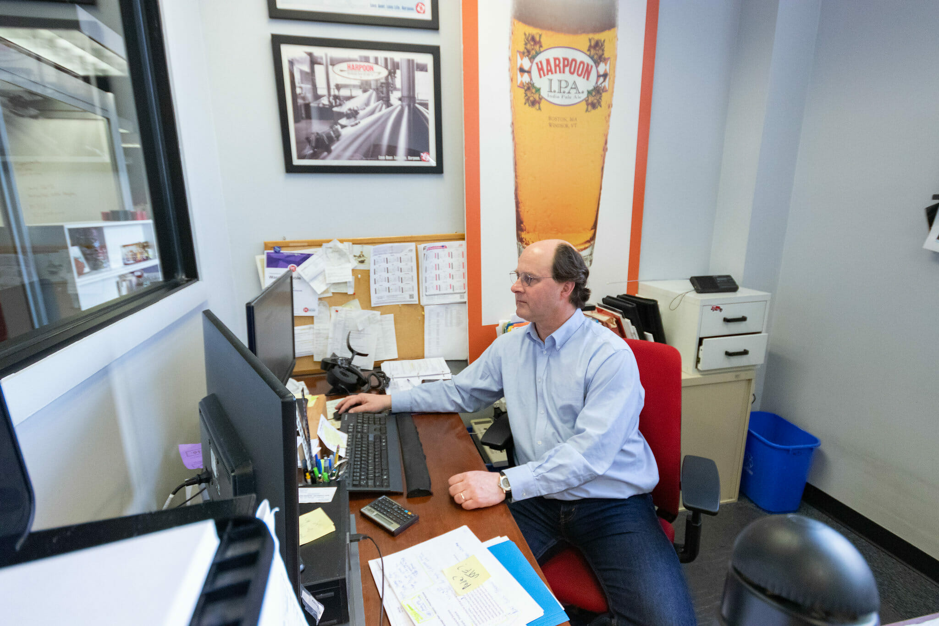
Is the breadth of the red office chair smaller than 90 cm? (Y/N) Y
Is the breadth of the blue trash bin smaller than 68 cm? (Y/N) Y
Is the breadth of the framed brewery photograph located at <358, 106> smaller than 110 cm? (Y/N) Y
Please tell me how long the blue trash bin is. Roughly 42 cm
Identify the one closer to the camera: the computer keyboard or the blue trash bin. The computer keyboard
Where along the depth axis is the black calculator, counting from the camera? Roughly 119 cm
